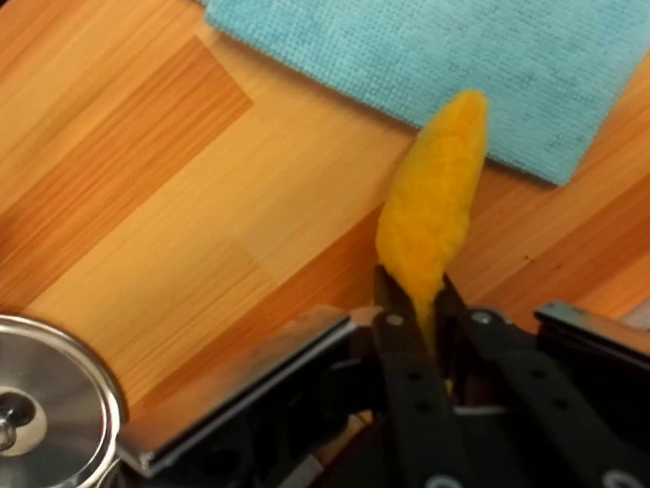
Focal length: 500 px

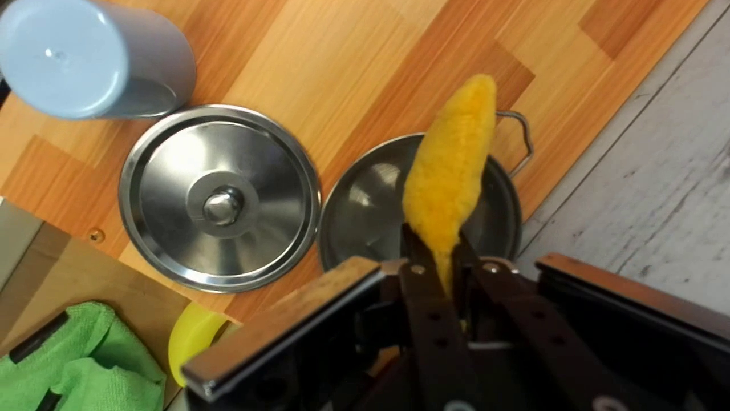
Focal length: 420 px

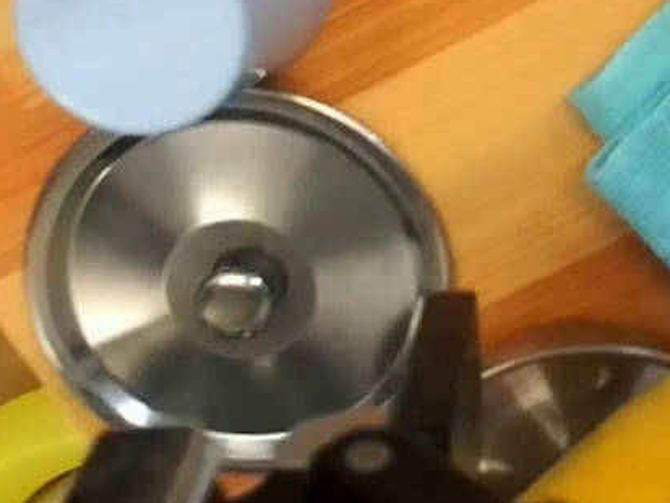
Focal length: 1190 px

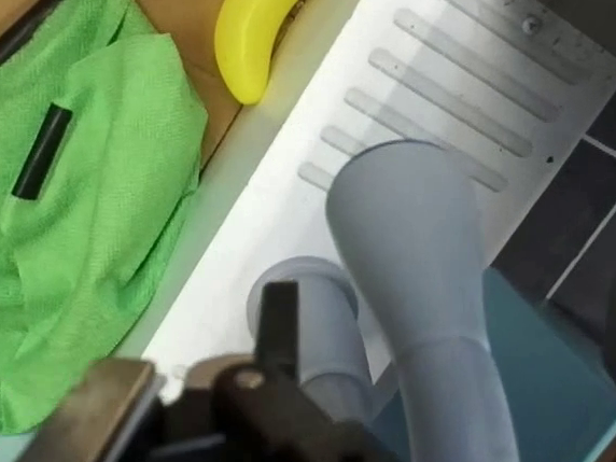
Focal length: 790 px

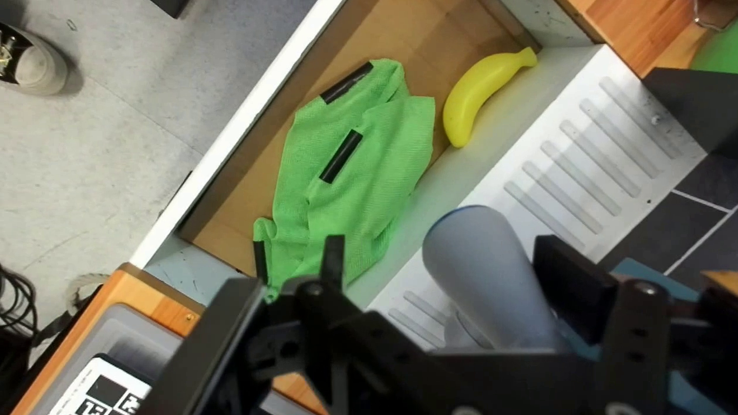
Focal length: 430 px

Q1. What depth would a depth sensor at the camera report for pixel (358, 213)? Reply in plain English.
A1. The distance between the lens and pixel (358, 213) is 14.0 inches.

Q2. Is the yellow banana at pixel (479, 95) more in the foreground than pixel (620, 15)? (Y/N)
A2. N

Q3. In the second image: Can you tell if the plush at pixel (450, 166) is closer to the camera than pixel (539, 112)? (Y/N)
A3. Y

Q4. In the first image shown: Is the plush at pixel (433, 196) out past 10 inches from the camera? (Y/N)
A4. N

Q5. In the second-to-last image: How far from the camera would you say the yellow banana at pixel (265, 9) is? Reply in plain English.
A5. The estimated depth of the yellow banana at pixel (265, 9) from the camera is 14.9 inches.

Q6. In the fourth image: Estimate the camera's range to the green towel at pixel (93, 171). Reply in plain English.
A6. The camera's distance to the green towel at pixel (93, 171) comes out to 14.9 inches.

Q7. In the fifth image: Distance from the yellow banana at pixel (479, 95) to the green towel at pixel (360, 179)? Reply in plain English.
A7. Between the green towel at pixel (360, 179) and the yellow banana at pixel (479, 95), the distance is 4.8 inches.

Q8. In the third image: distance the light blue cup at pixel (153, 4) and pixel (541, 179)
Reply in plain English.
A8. Measured point to point, the light blue cup at pixel (153, 4) and pixel (541, 179) are 4.2 inches apart.

